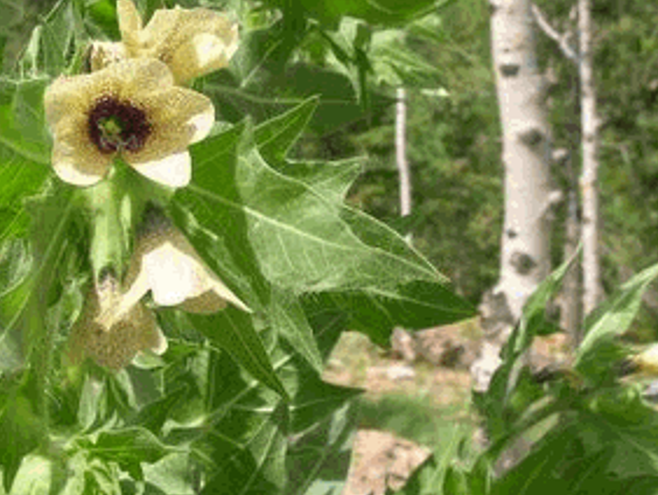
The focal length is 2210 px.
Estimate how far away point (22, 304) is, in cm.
43.1
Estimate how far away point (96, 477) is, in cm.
47.2
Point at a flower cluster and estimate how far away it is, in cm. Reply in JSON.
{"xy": [148, 143], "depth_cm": 43.1}
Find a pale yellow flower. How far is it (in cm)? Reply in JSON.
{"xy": [124, 122], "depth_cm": 43.0}
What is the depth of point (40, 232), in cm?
43.3
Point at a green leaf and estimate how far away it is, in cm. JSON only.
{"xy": [302, 236], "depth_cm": 43.2}
